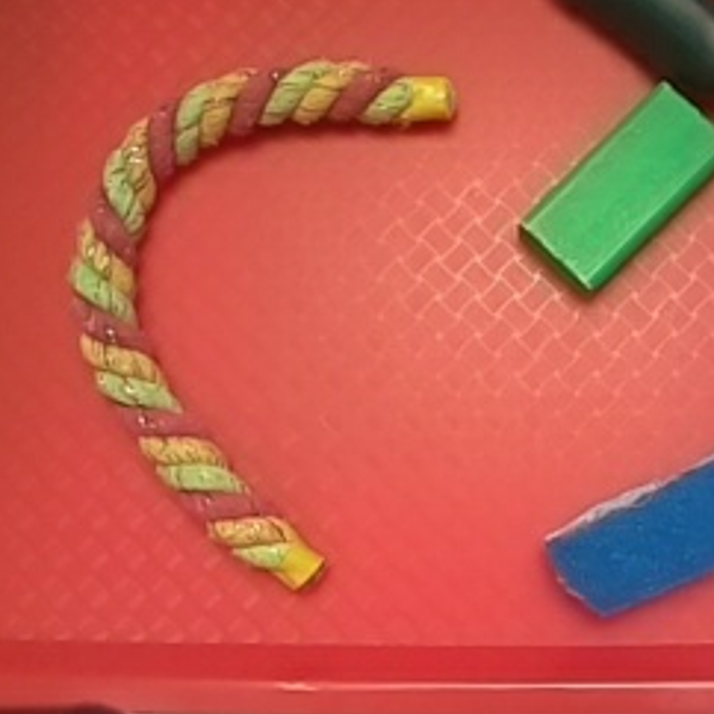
In reality, the green block at x=626, y=190 is 3.0 cm wide.
Lengthwise, the green block at x=626, y=190 comes in at around 6.2 cm.
The vector from the pickle at x=653, y=7 to the tray at x=473, y=656 has a length of 19.2 cm.
